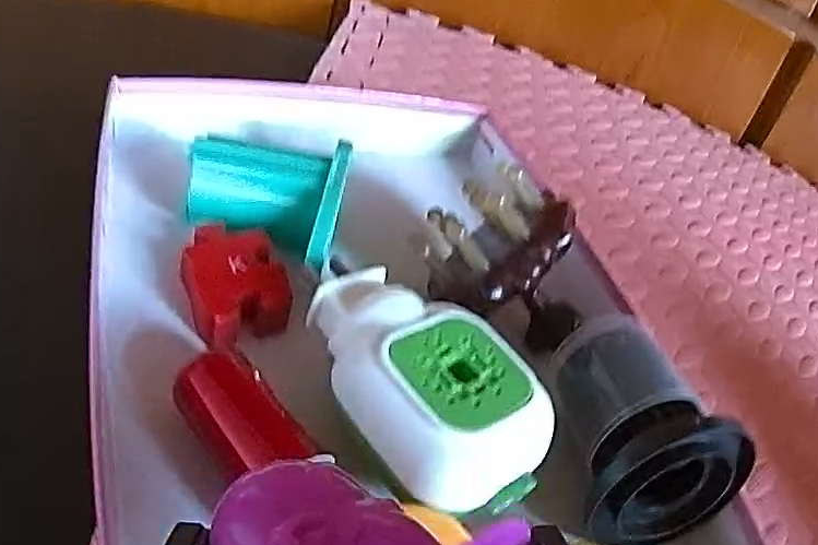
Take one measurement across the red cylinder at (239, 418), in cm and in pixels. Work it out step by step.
Real size: about 2.3 cm
Edge pixels: (206, 446), (272, 392)
Apparent size = sqrt((272 - 206)^2 + (446 - 392)^2) = 85 px
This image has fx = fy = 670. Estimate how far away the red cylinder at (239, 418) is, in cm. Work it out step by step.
Depth = focal length * real size / apparent size = 670 * 2.3 / 85 = 18.1 cm
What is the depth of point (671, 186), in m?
0.405
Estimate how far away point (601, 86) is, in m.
0.492
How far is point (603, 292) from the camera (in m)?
0.254
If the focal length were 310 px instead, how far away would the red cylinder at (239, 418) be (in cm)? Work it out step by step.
Depth = focal length * real size / apparent size = 310 * 2.3 / 85 = 8.4 cm
